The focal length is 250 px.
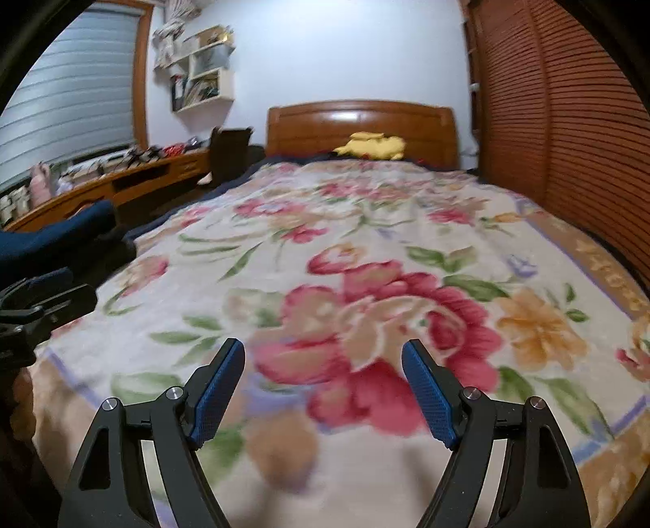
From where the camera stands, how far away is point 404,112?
1383mm

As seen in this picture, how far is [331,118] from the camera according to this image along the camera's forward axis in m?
1.498

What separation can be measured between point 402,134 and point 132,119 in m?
1.974

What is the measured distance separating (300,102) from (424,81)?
2.931 ft

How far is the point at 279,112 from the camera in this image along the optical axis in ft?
5.065

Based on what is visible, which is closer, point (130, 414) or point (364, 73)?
point (130, 414)

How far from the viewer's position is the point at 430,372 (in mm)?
83

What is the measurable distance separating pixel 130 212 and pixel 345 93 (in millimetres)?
1552

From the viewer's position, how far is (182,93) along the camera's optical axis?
1474mm

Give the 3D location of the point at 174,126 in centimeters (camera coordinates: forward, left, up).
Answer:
(164.3, 125.7, 122.7)

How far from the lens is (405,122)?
1412mm

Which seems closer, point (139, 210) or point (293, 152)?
point (139, 210)

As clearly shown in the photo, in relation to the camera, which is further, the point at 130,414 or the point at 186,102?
the point at 186,102

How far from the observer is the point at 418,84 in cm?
130.9

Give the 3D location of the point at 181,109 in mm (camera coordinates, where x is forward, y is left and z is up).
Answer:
(1502, 1121, 1285)

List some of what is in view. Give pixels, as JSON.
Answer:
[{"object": "floral blanket", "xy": [366, 252]}]

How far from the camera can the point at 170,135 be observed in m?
1.640

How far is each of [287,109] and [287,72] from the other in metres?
0.324
